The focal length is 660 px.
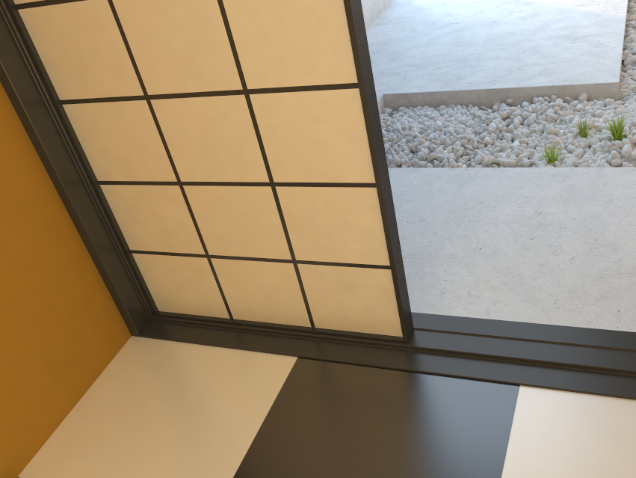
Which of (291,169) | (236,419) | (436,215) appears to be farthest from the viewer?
(436,215)

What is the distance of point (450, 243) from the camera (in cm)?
256

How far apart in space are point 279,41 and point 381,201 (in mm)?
450

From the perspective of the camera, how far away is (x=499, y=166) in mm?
3013

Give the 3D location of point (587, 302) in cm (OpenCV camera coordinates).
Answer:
(88, 21, 213)

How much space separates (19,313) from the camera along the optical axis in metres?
1.84

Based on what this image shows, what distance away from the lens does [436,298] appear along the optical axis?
2308mm

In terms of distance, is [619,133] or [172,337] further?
[619,133]

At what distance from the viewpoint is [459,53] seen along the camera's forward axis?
3.99m

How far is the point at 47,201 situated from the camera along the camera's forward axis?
1930mm

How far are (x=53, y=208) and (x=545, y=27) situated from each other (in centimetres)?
321

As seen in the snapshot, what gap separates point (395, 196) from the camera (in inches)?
115

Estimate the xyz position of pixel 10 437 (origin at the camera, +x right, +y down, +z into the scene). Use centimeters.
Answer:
(-87, 56, 182)

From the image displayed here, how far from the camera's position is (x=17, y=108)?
5.96 feet

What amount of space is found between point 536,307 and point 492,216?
1.89 ft

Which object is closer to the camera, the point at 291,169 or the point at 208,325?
the point at 291,169

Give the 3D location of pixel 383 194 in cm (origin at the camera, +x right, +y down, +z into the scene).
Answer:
(16, -11, 166)

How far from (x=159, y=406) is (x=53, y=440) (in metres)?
0.33

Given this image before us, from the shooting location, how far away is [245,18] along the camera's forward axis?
153 centimetres

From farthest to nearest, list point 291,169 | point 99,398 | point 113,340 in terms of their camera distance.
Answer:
point 113,340
point 99,398
point 291,169

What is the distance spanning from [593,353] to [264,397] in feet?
3.03

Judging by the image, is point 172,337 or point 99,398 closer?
point 99,398

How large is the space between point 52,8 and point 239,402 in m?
1.16
